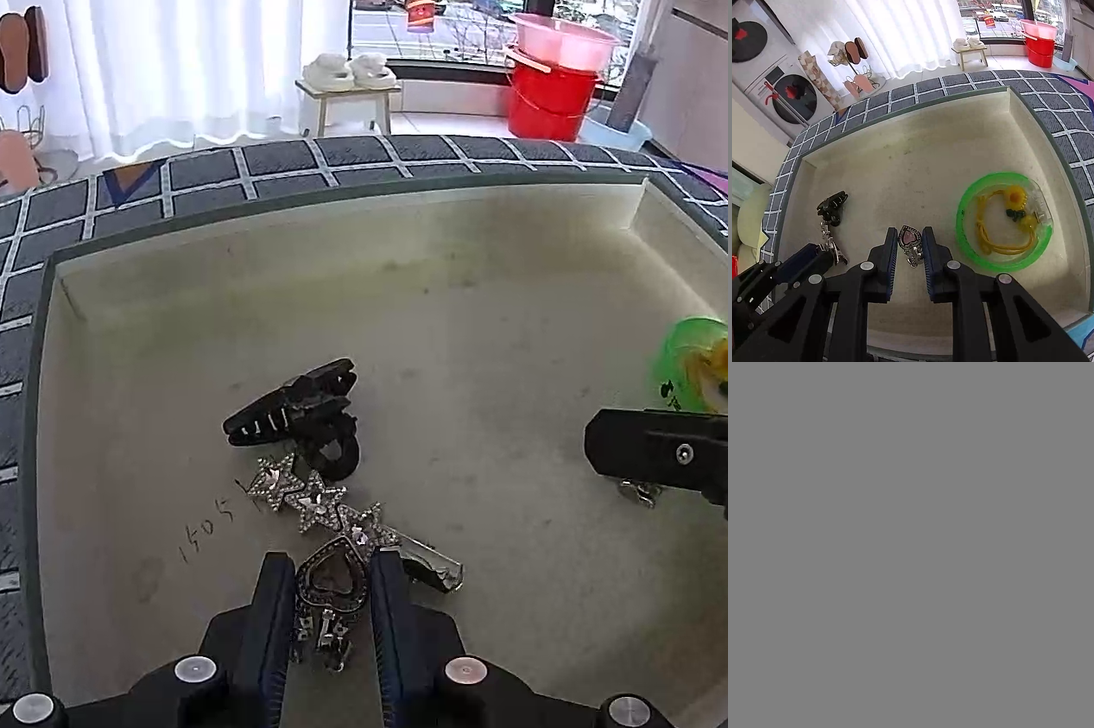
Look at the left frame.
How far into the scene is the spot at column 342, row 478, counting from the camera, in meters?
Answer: around 0.147 m
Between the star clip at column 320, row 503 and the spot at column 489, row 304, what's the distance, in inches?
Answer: around 4.3 in
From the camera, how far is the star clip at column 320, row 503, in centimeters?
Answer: around 13.7 cm
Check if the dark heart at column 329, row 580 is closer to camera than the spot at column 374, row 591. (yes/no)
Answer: no
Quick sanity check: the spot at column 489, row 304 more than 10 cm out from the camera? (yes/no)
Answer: yes
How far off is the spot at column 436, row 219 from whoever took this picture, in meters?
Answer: around 0.220 m
